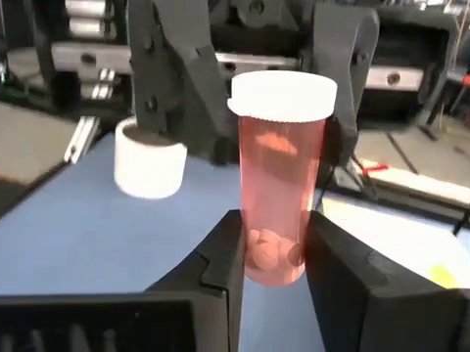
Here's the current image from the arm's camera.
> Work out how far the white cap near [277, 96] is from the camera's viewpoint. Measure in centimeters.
The white cap near [277, 96] is at a depth of 7.1 centimetres.
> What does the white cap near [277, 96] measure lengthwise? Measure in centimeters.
Judging from the image, the white cap near [277, 96] is about 2.4 centimetres long.
